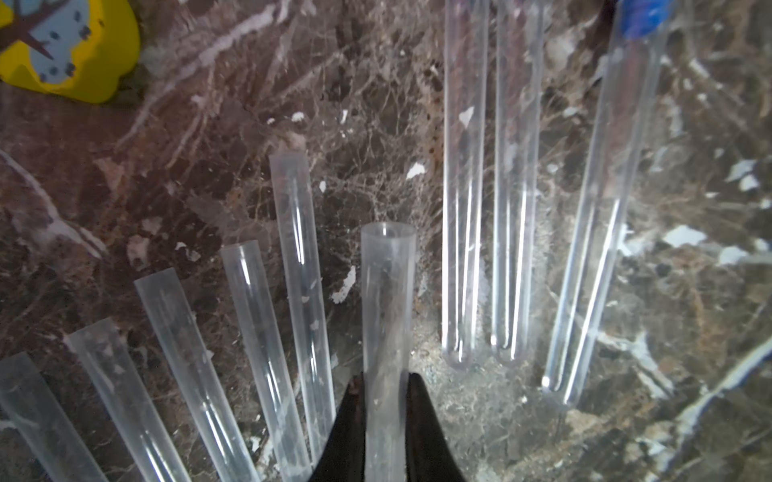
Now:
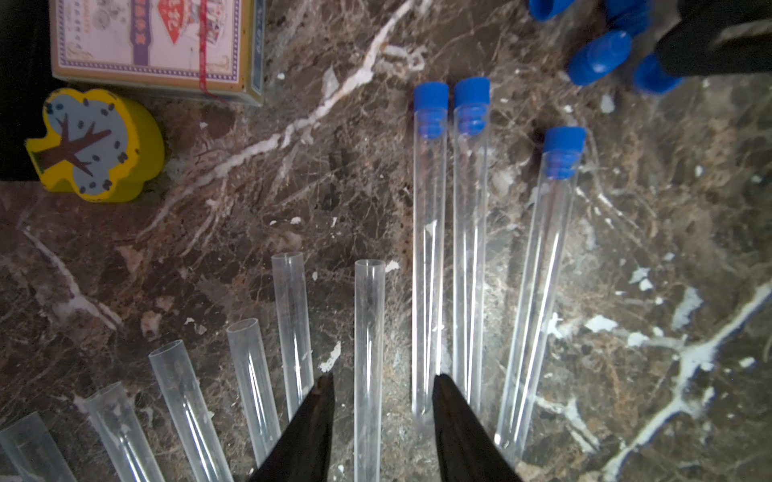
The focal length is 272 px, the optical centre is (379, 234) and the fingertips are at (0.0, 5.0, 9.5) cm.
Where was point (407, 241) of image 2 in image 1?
[435, 136]
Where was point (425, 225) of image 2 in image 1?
[458, 115]
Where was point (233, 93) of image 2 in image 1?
out of view
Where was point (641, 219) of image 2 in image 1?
[748, 92]
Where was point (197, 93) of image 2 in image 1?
out of view
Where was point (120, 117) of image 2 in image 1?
out of view
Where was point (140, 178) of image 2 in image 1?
[112, 71]
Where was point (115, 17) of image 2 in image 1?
out of view
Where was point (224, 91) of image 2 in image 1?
out of view
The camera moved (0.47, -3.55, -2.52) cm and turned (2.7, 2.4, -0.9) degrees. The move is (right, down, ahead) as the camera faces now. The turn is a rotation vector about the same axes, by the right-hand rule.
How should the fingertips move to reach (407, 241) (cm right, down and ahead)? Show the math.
In image 1: (435, 136)
Lens distortion: small
Corrected for the turn = (435, 136) rotated by (-2.7, -2.4, 0.9) degrees = (424, 152)
Disparity in y = 152 - 241 = -89 px
Pixels from centre = 152 - 234 = -82 px
Depth = (focal length * move down - pixels from centre * move ahead) / disparity = (272 * (-3.55) - (-82) * (-2.52)) / (-89) = (-965.6 - 206.64) / (-89) = -1172.24 / (-89) = 13.2 cm
Right of the camera = (x - centre x) * depth / focal length = (407 - 379) * 13.2 / 272 = 1.4 cm
Down from the camera = (y - centre y) * depth / focal length = (241 - 234) * 13.2 / 272 = 0.3 cm
From the fingertips = (right, down, depth) - fingertips = (1.4, 0.3, 13.2) - (0.0, 5.0, 9.5) = (1.4, -4.7, 3.7) cm
Between the fingers? no
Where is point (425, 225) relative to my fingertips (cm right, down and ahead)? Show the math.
In image 1: (458, 115)
Lens distortion: small
Corrected for the turn = (458, 115) rotated by (-2.7, -2.4, 0.9) degrees = (446, 132)
Disparity in y = 132 - 225 = -93 px
Pixels from centre = 132 - 234 = -102 px
Depth = (focal length * move down - pixels from centre * move ahead) / disparity = (272 * (-3.55) - (-102) * (-2.52)) / (-93) = (-965.6 - 257.04) / (-93) = -1222.64 / (-93) = 13.1 cm
Right of the camera = (x - centre x) * depth / focal length = (425 - 379) * 13.1 / 272 = 2.2 cm
Down from the camera = (y - centre y) * depth / focal length = (225 - 234) * 13.1 / 272 = -0.4 cm
From the fingertips = (right, down, depth) - fingertips = (2.2, -0.4, 13.1) - (0.0, 5.0, 9.5) = (2.2, -5.4, 3.6) cm
Between the fingers? no
